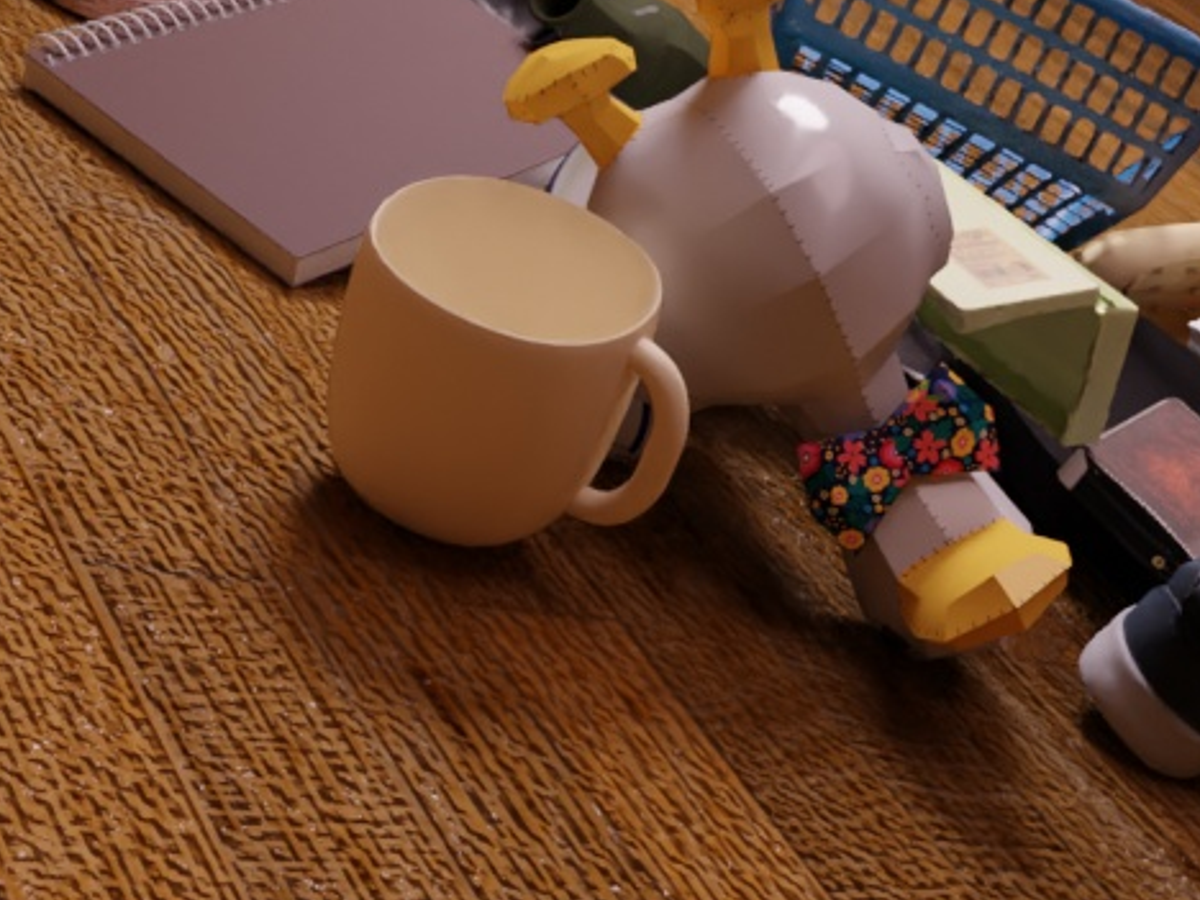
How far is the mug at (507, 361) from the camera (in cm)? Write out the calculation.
Endpoints: (493, 178), (493, 547)
Real size ≈ 12.1 cm
Apparent size = 547 - 178 = 369 px
Focal length ≈ 2350 px
Distance = focal length × real size / apparent size = 2350 × 12.1 / 369 = 77.1 cm
